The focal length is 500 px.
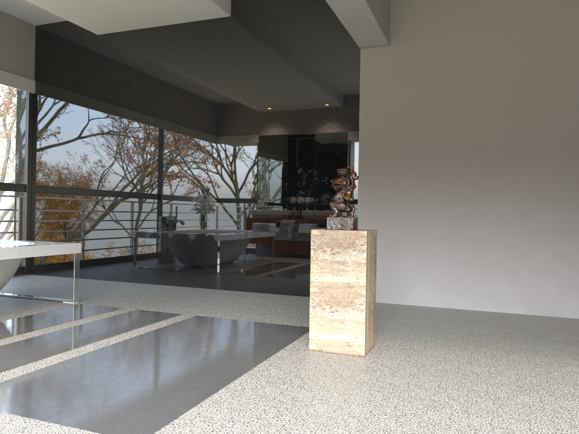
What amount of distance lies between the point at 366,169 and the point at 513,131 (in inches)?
49.3

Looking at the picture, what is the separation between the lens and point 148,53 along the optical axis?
17.9 ft

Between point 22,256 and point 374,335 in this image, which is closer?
point 374,335

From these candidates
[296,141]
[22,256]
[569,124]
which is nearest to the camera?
[22,256]

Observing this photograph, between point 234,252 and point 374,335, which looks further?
point 234,252

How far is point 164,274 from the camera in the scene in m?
5.35

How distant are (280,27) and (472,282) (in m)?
2.97

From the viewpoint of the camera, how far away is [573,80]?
3.99 meters

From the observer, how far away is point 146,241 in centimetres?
543

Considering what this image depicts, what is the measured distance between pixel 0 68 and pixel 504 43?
523 cm

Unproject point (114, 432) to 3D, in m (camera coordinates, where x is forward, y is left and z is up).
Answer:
(1.77, 0.62, -0.78)

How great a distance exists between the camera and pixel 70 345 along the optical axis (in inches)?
114

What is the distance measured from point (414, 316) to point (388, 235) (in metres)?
0.83

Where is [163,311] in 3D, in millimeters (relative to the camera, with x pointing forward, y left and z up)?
(3931, 991, -782)

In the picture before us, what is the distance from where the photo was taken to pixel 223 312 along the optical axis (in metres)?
3.93

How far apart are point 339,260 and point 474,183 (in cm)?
198

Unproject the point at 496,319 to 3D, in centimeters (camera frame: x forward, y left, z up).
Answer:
(386, -160, -83)

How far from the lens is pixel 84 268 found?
5733 millimetres

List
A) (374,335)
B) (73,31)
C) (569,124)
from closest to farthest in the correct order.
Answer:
(374,335), (569,124), (73,31)

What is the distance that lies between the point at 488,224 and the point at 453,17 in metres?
1.80

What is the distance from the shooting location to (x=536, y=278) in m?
4.07

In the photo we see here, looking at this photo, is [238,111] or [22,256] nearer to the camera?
[22,256]

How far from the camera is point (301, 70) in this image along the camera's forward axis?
4.82 m
